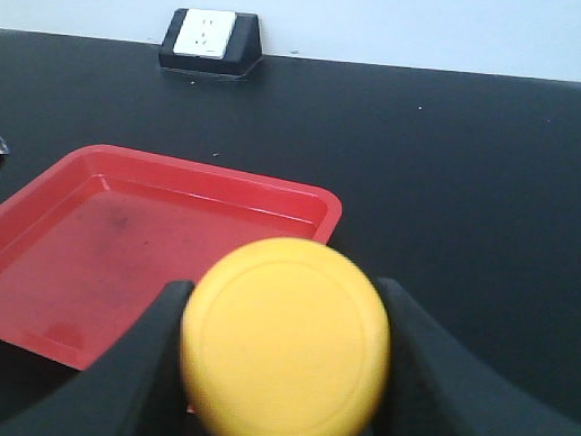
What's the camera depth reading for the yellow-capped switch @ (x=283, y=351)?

94 mm.

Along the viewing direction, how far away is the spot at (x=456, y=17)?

785 mm.

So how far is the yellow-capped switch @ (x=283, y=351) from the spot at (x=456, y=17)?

793 mm.

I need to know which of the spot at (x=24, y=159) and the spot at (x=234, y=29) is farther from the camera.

The spot at (x=234, y=29).

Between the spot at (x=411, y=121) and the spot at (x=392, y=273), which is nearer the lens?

The spot at (x=392, y=273).

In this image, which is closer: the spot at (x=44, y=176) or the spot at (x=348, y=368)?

The spot at (x=348, y=368).

